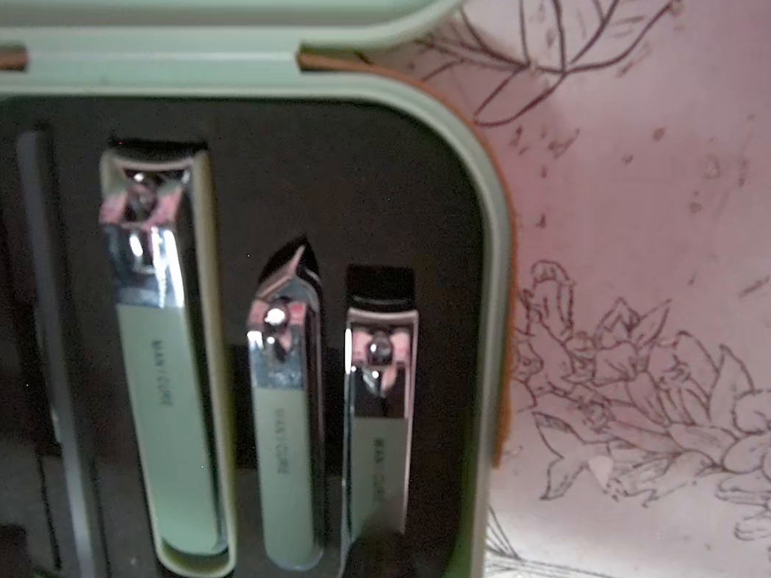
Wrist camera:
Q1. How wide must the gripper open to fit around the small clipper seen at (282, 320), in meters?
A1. I'd put it at 0.013 m.

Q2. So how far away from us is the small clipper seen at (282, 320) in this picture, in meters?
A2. Around 0.087 m.

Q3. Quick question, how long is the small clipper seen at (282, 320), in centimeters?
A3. Around 6.2 cm long.

